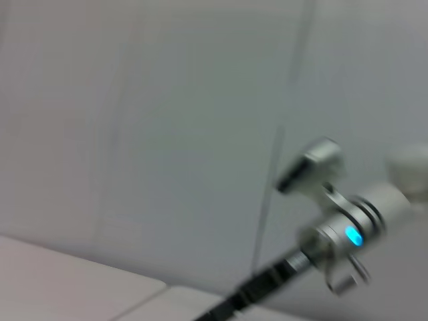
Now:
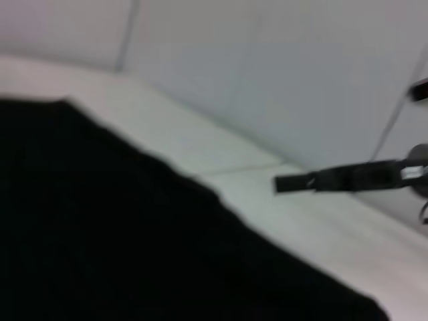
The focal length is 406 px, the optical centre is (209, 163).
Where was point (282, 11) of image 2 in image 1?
[129, 121]
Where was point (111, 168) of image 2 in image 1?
out of view
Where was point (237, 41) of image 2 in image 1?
[89, 160]
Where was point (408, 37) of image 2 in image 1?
[253, 125]
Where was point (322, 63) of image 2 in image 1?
[182, 164]
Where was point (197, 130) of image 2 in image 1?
[62, 269]
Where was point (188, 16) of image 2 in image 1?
[29, 143]
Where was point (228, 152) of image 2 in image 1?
[103, 288]
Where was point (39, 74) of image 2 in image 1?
out of view
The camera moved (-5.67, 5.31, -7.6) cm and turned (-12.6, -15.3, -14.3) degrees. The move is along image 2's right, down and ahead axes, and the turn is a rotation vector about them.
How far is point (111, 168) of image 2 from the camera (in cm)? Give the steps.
Match in image 1: out of view, so can't triangulate
Depth ≈ 58.8 cm
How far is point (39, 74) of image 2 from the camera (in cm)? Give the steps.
Match in image 1: out of view, so can't triangulate
Depth ≈ 94.0 cm
